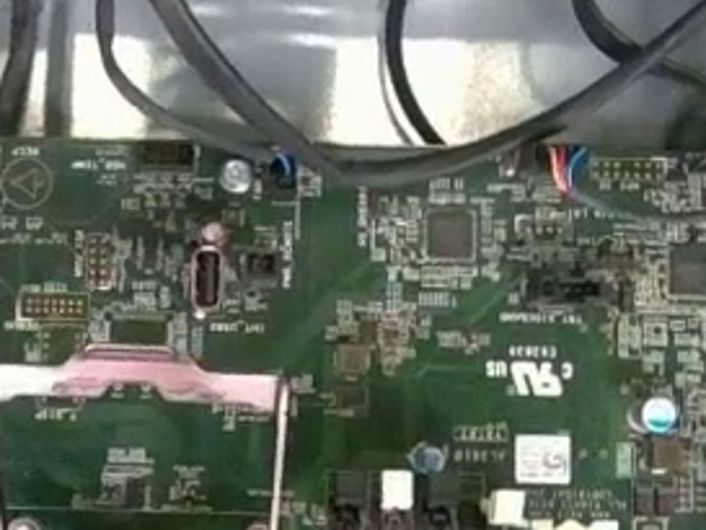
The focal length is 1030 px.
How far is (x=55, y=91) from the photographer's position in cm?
26.2

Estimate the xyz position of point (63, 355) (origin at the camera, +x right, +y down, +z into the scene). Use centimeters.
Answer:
(-6.9, 2.1, 23.7)

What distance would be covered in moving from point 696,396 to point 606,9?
102 mm

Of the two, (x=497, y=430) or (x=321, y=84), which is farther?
(x=321, y=84)

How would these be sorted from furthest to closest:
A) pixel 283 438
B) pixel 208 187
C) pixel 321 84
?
pixel 321 84, pixel 208 187, pixel 283 438

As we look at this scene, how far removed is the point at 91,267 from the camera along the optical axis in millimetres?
241

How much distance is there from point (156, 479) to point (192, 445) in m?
0.012

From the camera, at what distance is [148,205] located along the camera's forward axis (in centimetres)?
24.6

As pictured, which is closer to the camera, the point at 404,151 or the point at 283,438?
the point at 283,438

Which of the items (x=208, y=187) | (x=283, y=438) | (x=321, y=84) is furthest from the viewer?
(x=321, y=84)

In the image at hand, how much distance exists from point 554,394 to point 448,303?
0.108ft

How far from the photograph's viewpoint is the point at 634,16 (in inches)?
11.16

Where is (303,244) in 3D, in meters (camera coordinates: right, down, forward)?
(-0.012, -0.005, 0.249)

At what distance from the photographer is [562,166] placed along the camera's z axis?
240 millimetres

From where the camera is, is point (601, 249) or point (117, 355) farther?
point (601, 249)

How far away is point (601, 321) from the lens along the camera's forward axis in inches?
10.03

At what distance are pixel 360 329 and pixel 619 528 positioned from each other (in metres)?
0.077

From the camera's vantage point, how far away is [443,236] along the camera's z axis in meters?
0.253

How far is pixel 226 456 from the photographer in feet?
0.782

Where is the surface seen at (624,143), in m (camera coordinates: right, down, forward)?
(0.067, -0.030, 0.273)

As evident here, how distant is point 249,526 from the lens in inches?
9.29

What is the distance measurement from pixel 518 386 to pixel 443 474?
34 mm
